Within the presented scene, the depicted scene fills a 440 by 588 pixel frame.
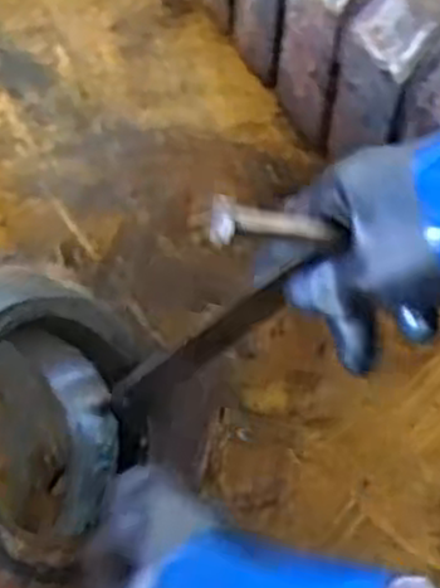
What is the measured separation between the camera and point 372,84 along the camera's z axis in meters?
0.826

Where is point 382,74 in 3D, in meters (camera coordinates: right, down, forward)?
(0.140, -0.188, 0.804)

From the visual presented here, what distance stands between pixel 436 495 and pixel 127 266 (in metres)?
0.332

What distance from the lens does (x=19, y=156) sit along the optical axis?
3.156ft

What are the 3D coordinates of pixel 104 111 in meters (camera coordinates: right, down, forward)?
(-0.122, -0.194, 1.009)

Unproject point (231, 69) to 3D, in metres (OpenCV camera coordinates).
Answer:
(0.013, -0.248, 1.044)

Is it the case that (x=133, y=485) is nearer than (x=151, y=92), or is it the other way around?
(x=133, y=485)

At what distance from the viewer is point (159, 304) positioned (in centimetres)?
84.2

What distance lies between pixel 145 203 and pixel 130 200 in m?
0.020

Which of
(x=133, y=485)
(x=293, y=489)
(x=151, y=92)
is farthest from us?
(x=151, y=92)

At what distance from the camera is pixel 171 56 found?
106.0cm

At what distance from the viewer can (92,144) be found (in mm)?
976

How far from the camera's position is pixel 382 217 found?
0.413 metres

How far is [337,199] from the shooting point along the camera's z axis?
421 mm

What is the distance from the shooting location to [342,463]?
30.04 inches

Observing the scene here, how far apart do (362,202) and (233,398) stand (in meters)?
0.399

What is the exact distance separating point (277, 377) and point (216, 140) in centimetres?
29.9

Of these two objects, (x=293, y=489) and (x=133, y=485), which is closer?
(x=133, y=485)

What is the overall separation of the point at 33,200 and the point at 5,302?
37.8 cm

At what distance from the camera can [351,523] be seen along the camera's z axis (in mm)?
734

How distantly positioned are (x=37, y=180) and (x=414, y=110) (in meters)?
0.380

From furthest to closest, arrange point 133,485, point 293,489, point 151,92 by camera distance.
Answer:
point 151,92 > point 293,489 > point 133,485

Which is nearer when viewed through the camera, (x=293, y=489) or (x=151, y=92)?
(x=293, y=489)
